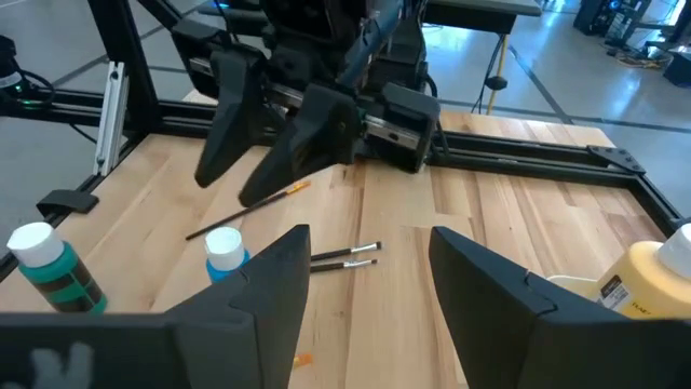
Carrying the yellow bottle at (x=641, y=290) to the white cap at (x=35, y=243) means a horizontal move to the left in the frame.
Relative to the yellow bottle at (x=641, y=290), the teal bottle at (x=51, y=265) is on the left in the image.
